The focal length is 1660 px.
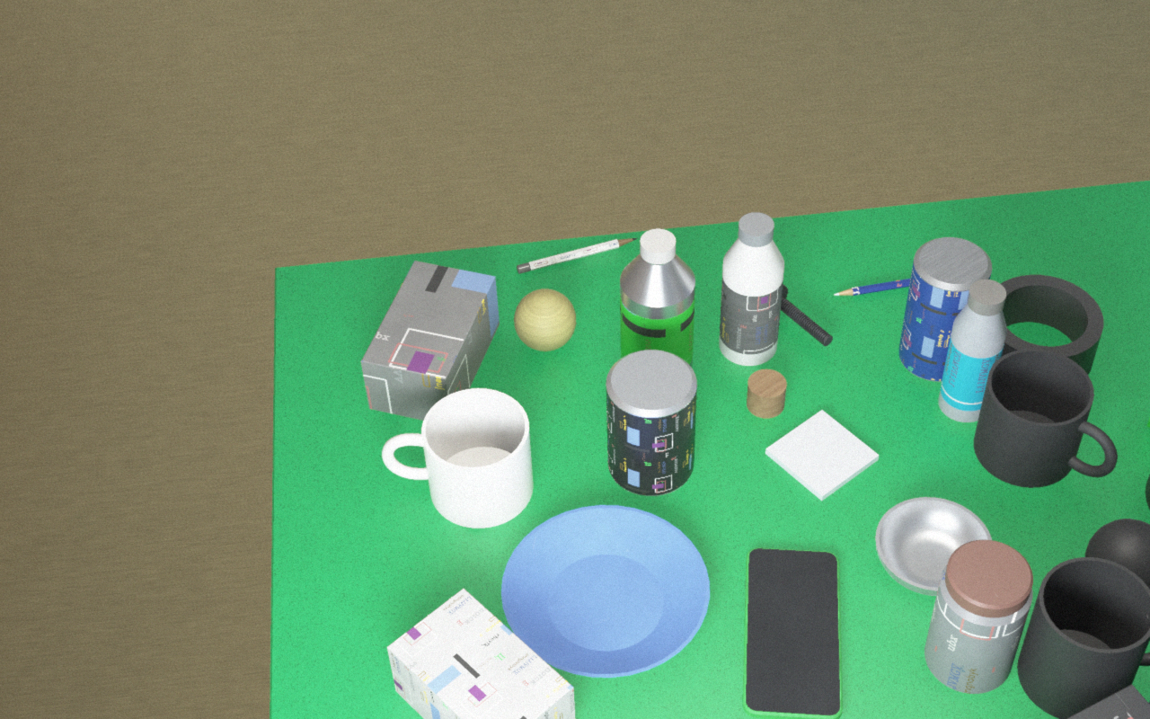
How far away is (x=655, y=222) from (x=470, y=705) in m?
1.438

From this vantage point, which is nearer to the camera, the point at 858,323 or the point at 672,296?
the point at 672,296

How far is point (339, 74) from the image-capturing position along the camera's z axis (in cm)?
282.3

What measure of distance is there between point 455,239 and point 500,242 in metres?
0.071

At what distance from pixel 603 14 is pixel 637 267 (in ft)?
5.235

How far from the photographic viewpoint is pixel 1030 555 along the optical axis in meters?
1.353

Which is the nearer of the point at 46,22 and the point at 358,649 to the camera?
the point at 358,649

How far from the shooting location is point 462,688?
121.0cm

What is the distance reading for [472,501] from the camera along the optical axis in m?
1.363

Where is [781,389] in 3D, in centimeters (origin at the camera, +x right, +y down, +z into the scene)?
(18.0, 2.6, 144.7)

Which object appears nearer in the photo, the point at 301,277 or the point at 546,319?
the point at 546,319

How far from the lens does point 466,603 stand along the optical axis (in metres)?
1.261

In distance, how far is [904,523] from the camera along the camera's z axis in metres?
1.363

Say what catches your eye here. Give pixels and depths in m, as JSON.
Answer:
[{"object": "bottle", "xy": [751, 293], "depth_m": 1.437}, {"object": "pencil", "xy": [572, 255], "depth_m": 1.600}]

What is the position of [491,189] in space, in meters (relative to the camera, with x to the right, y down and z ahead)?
(-0.131, -0.268, 2.611)

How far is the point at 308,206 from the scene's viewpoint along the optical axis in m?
2.596

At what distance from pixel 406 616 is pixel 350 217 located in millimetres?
1332

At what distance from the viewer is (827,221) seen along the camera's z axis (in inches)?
64.27
